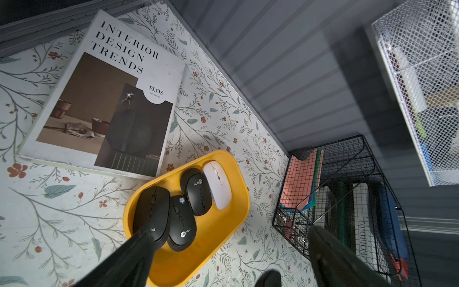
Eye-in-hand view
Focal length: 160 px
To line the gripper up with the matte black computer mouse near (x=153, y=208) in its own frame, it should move 13.1 centimeters left and 13.3 centimeters down.
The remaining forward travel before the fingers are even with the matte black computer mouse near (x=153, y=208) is 14.0 centimeters.
